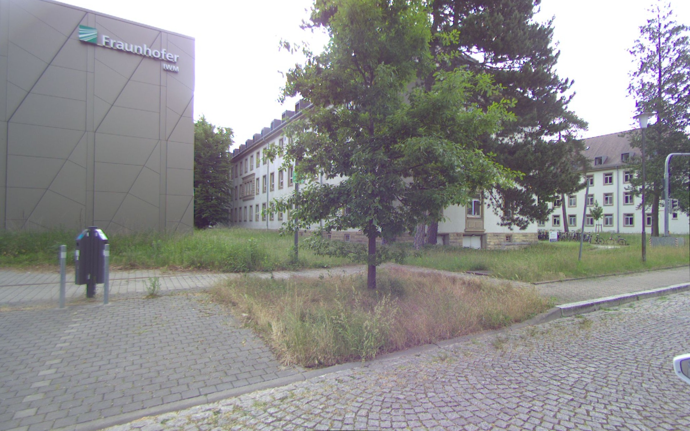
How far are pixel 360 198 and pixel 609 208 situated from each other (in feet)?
235

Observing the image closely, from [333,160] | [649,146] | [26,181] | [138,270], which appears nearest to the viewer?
[333,160]

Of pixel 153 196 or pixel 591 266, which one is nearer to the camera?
pixel 591 266

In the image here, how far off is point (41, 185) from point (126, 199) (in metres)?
2.92

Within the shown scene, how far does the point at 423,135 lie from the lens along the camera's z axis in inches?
258

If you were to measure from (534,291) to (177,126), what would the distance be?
16.3m

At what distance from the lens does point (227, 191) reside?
172 feet

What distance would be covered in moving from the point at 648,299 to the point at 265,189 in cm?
4073

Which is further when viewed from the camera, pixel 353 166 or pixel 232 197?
pixel 232 197

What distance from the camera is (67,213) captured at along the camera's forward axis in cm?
1459

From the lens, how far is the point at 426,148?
222 inches

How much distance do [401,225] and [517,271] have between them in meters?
4.29

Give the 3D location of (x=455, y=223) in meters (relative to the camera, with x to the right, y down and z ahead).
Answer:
(8.06, 0.41, 26.51)

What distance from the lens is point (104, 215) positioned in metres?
15.3

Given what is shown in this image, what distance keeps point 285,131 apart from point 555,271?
27.5 ft

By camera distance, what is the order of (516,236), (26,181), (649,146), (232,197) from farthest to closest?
(232,197), (649,146), (516,236), (26,181)

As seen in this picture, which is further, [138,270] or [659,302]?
[138,270]

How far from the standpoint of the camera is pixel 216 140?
50.5 m

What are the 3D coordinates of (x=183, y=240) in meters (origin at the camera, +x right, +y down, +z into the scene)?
(-5.89, 0.79, 12.70)

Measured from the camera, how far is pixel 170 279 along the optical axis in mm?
9102

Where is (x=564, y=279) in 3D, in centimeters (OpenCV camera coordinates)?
(570, 155, 929)

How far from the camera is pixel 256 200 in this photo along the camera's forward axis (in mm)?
48024

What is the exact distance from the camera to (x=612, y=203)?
6126cm
